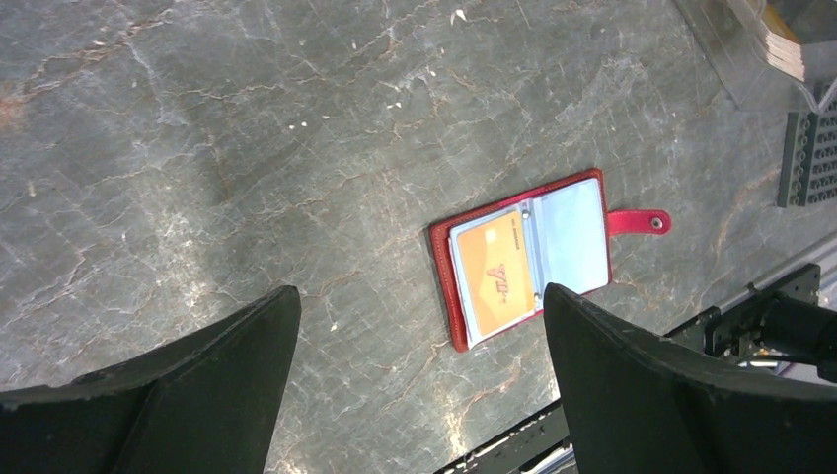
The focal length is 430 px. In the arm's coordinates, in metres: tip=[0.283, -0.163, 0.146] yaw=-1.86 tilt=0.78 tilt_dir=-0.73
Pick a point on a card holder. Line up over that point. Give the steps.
Card holder: pixel (452, 281)
Spot straight below the gripper: (337, 228)
Error right in the picture ≈ 0.080 m
Error up in the picture ≈ -0.043 m
Picture right, in the arm's axes = (cos(yaw), sin(yaw)) = (cos(-1.86), sin(-1.86)) = (-0.285, -0.958)
Picture up, in the arm's axes = (-sin(yaw), cos(yaw)) = (0.958, -0.285)
Move = error right * picture right + error up * picture up = 0.080 * (-0.285, -0.958) + (-0.043) * (0.958, -0.285) = (-0.064, -0.064) m
New position = tip + move = (0.283, -0.163) + (-0.064, -0.064) = (0.219, -0.227) m
Length of the move = sqrt((-0.064)^2 + (-0.064)^2) = 0.091 m
Lined up to begin with (within 0.02 m)? 0.091 >= 0.02, so no
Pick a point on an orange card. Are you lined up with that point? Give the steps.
Orange card: pixel (494, 275)
Spot straight below the gripper: (337, 228)
Error right in the picture ≈ 0.113 m
Error up in the picture ≈ -0.042 m
Picture right, in the arm's axes = (cos(yaw), sin(yaw)) = (cos(-1.86), sin(-1.86)) = (-0.285, -0.958)
Picture up, in the arm's axes = (-sin(yaw), cos(yaw)) = (0.958, -0.285)
Move = error right * picture right + error up * picture up = 0.113 * (-0.285, -0.958) + (-0.042) * (0.958, -0.285) = (-0.072, -0.096) m
New position = tip + move = (0.283, -0.163) + (-0.072, -0.096) = (0.211, -0.259) m
Length of the move = sqrt((-0.072)^2 + (-0.096)^2) = 0.120 m
Lined up (within 0.02 m)? 0.120 >= 0.02, so no
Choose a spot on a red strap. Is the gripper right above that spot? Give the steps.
Red strap: pixel (637, 221)
Spot straight below the gripper: (337, 228)
Error right in the picture ≈ 0.250 m
Error up in the picture ≈ -0.010 m
Picture right, in the arm's axes = (cos(yaw), sin(yaw)) = (cos(-1.86), sin(-1.86)) = (-0.285, -0.958)
Picture up, in the arm's axes = (-sin(yaw), cos(yaw)) = (0.958, -0.285)
Move = error right * picture right + error up * picture up = 0.250 * (-0.285, -0.958) + (-0.010) * (0.958, -0.285) = (-0.081, -0.237) m
New position = tip + move = (0.283, -0.163) + (-0.081, -0.237) = (0.202, -0.400) m
Length of the move = sqrt((-0.081)^2 + (-0.237)^2) = 0.250 m
Lined up (within 0.02 m)? 0.250 >= 0.02, so no
